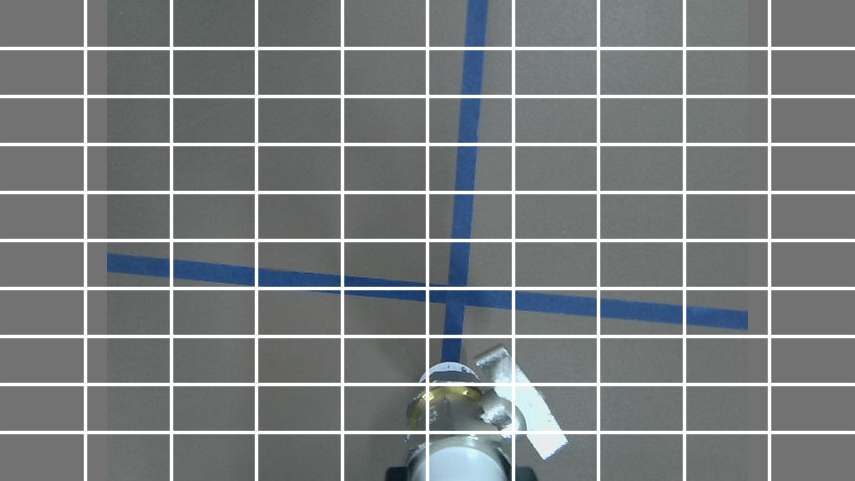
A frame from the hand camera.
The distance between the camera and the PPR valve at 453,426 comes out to 16.7 centimetres.
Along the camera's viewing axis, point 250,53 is 23.4 centimetres out.
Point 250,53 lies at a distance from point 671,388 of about 27.8 centimetres.
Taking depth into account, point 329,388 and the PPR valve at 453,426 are 10.5 centimetres apart.
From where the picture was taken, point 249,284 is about 24.6 centimetres away.
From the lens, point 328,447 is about 25.4 centimetres away.
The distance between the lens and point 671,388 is 24.6 centimetres.
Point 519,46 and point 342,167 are 10.7 centimetres apart.
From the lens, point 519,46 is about 23.1 centimetres away.
